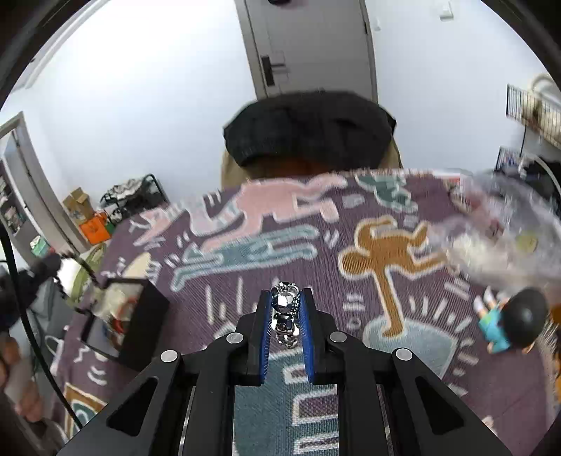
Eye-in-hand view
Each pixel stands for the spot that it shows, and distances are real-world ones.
Euclidean the spot at pixel 403,342–the spot at pixel 238,307:
0.196 m
the spot at pixel 128,212 z-depth:
1.561 m
nearest to cam (the spot at pixel 143,175|the spot at pixel 361,161):
the spot at pixel 361,161
the spot at pixel 441,183 or the spot at pixel 403,342 farther away:
the spot at pixel 441,183
